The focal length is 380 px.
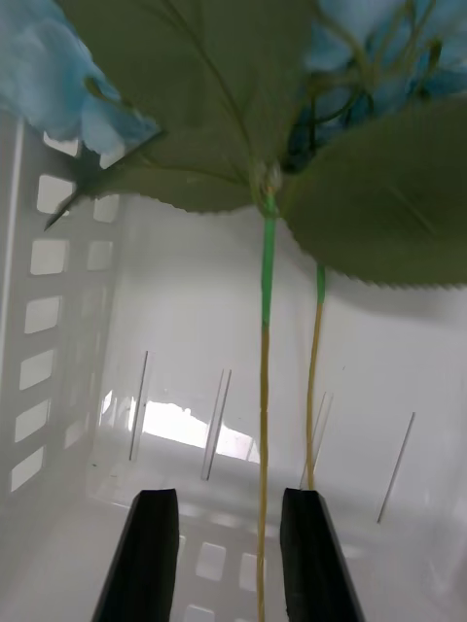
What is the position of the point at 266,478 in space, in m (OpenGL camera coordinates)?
(0.021, -0.103, -0.234)

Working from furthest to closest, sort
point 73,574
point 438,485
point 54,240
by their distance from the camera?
1. point 438,485
2. point 73,574
3. point 54,240

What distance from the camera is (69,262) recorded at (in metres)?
0.178

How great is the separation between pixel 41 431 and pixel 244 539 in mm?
139

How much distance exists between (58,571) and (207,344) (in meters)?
0.141

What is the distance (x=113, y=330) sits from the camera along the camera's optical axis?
0.227 metres

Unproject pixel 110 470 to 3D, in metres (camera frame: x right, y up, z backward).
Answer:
(-0.078, -0.103, -0.244)

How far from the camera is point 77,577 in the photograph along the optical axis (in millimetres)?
195

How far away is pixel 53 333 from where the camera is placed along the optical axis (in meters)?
0.178

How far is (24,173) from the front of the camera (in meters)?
0.133

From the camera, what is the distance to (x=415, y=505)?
0.744 feet

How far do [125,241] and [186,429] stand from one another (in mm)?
118

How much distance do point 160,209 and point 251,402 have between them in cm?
12.4

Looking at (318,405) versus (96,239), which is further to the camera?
(318,405)

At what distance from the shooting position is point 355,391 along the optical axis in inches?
8.61

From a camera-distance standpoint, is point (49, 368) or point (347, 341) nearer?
point (49, 368)

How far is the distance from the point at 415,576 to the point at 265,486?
0.111m

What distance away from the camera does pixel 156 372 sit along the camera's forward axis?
0.229 metres

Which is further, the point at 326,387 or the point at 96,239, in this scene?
the point at 326,387

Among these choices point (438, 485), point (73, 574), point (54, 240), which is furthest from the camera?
point (438, 485)

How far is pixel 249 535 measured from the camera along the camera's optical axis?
23.6 centimetres

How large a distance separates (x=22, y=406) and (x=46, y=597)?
98mm

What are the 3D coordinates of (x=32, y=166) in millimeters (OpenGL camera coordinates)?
(-71, 52, -136)
